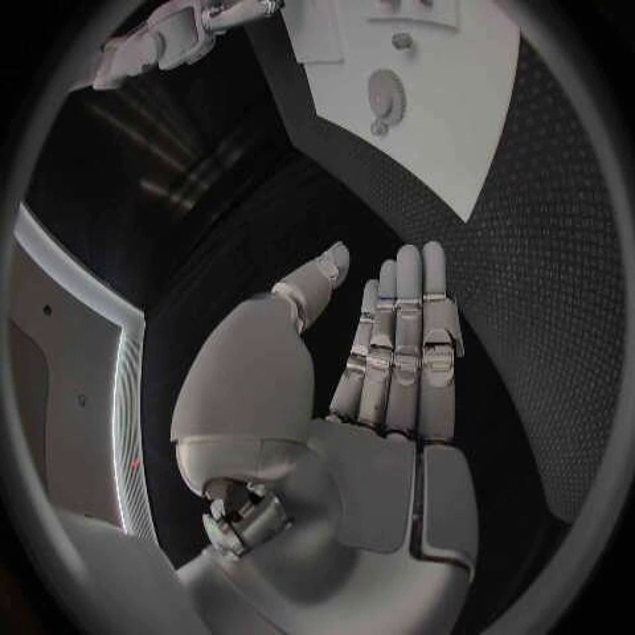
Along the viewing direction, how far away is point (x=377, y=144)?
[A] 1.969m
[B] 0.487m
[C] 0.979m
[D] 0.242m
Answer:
D
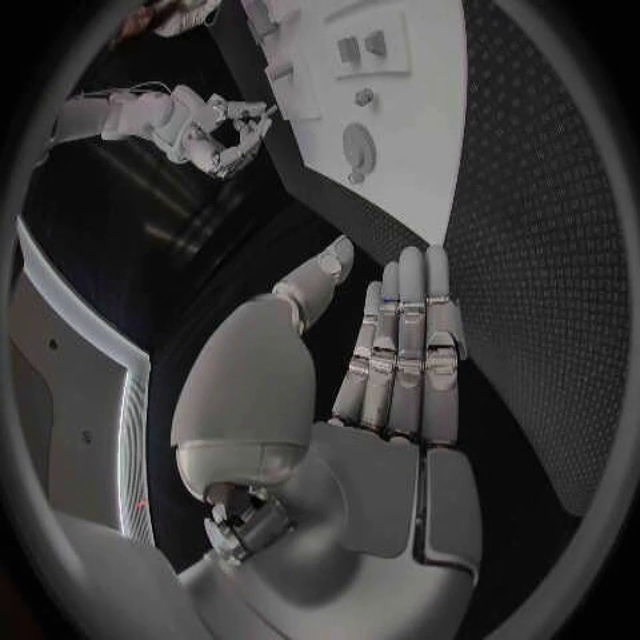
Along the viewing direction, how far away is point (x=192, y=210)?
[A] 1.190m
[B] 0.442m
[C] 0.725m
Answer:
A
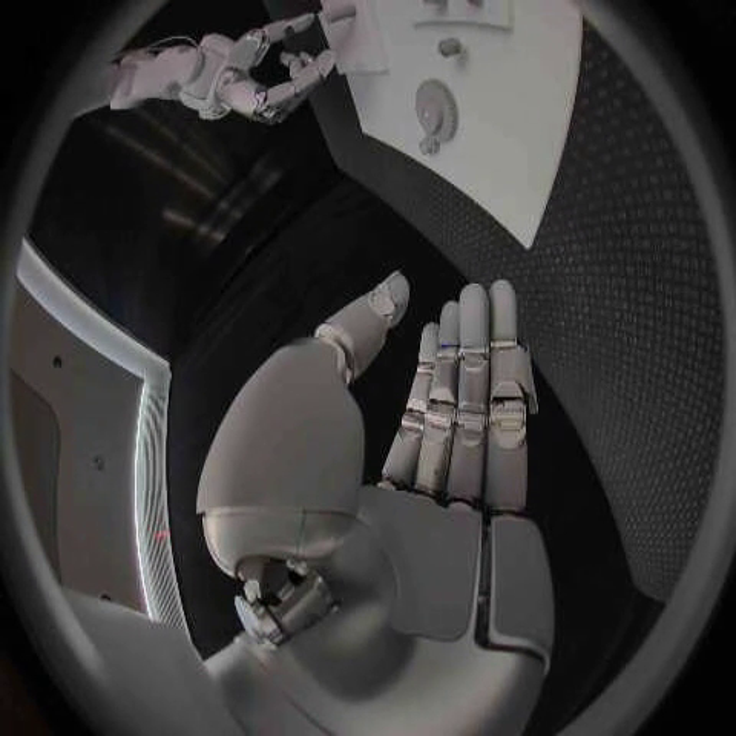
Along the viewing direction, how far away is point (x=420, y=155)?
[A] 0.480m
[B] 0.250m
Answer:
B
